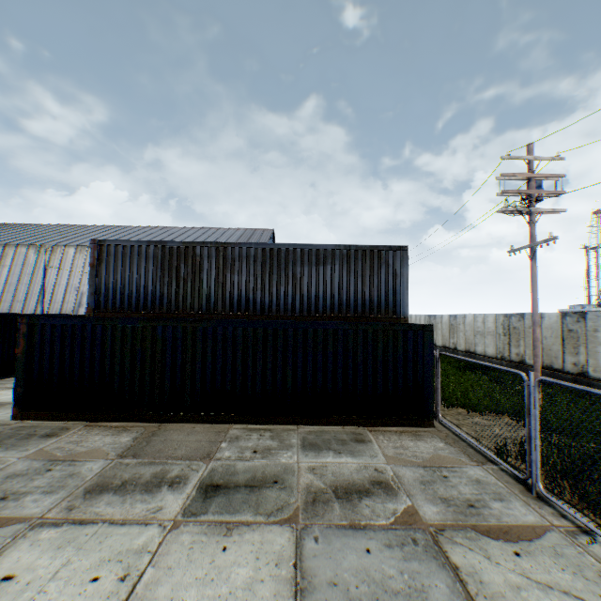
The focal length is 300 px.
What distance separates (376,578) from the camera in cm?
365

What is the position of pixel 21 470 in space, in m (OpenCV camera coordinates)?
(-5.59, 3.39, 6.01)

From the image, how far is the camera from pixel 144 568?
374 centimetres

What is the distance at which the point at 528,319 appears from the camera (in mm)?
16844

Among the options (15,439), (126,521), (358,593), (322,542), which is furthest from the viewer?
(15,439)

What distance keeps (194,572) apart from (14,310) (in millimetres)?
44349

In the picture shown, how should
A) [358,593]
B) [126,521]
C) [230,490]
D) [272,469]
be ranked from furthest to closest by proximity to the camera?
[272,469]
[230,490]
[126,521]
[358,593]

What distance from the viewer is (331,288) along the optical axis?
1157 cm

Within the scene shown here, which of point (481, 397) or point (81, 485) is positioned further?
point (481, 397)

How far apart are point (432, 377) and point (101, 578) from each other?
324 inches

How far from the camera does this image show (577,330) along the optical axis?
13.9 m

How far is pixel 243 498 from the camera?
522 cm

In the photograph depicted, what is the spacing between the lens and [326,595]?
342 centimetres

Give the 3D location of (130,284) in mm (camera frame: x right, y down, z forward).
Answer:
(-6545, -631, 11539)

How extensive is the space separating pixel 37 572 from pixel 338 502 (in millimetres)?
4133

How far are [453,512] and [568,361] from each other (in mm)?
13859

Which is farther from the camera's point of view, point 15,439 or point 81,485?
point 15,439

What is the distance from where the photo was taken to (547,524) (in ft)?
15.4

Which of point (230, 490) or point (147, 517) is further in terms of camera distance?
point (230, 490)

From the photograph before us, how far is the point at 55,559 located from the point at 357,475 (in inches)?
189

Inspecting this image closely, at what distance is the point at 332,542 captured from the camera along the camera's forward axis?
4.23m

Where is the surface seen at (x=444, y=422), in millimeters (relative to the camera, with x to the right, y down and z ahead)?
(4212, 3554, 8781)

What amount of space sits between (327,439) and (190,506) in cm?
377
